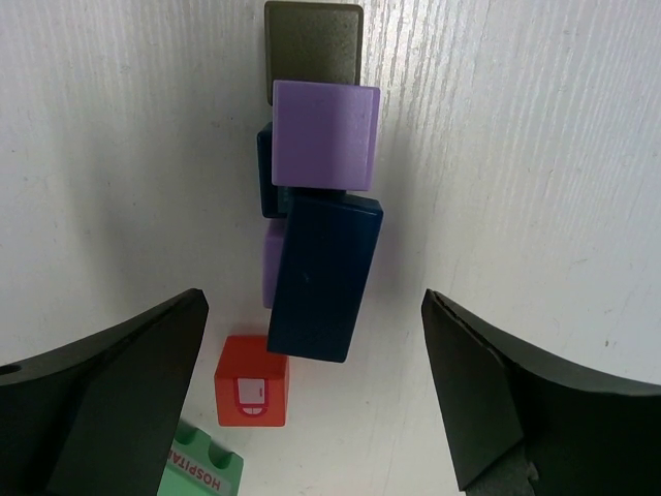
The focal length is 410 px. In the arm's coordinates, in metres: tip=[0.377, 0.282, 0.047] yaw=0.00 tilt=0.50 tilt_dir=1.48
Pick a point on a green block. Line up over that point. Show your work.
Green block: pixel (313, 38)
Spot straight below the gripper: (313, 299)
Error right in the picture ≈ 0.001 m
Error up in the picture ≈ 0.086 m
Picture right, in the arm's axes = (cos(yaw), sin(yaw)) = (cos(0.00), sin(0.00)) = (1.000, 0.000)
Picture up, in the arm's axes = (-sin(yaw), cos(yaw)) = (0.000, 1.000)
Move = error right · picture right + error up · picture up = 0.001 · (1.000, 0.000) + 0.086 · (0.000, 1.000) = (0.001, 0.086) m
Goal = tip + move = (0.377, 0.282) + (0.001, 0.086) = (0.378, 0.368) m
Distance to move = √(0.001² + 0.086²) = 0.086 m
Lined up to begin with (within 0.02 m)? 0.086 ≥ 0.02, so no
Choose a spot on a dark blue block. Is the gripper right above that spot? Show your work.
Dark blue block: pixel (332, 235)
Spot straight below the gripper: (313, 299)
Error right in the picture ≈ 0.006 m
Error up in the picture ≈ 0.029 m
Picture right, in the arm's axes = (cos(yaw), sin(yaw)) = (cos(0.00), sin(0.00)) = (1.000, 0.000)
Picture up, in the arm's axes = (-sin(yaw), cos(yaw)) = (0.000, 1.000)
Move = error right · picture right + error up · picture up = 0.006 · (1.000, 0.000) + 0.029 · (0.000, 1.000) = (0.006, 0.029) m
Goal = tip + move = (0.377, 0.282) + (0.006, 0.029) = (0.383, 0.311) m
Distance to move = √(0.006² + 0.029²) = 0.030 m
Lined up (within 0.02 m)? 0.030 ≥ 0.02, so no
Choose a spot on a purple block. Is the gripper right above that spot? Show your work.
Purple block: pixel (324, 123)
Spot straight below the gripper: (313, 299)
Error right in the picture ≈ 0.004 m
Error up in the picture ≈ 0.063 m
Picture right, in the arm's axes = (cos(yaw), sin(yaw)) = (cos(0.00), sin(0.00)) = (1.000, 0.000)
Picture up, in the arm's axes = (-sin(yaw), cos(yaw)) = (0.000, 1.000)
Move = error right · picture right + error up · picture up = 0.004 · (1.000, 0.000) + 0.063 · (0.000, 1.000) = (0.004, 0.063) m
Goal = tip + move = (0.377, 0.282) + (0.004, 0.063) = (0.381, 0.345) m
Distance to move = √(0.004² + 0.063²) = 0.063 m
Lined up (within 0.02 m)? 0.063 ≥ 0.02, so no
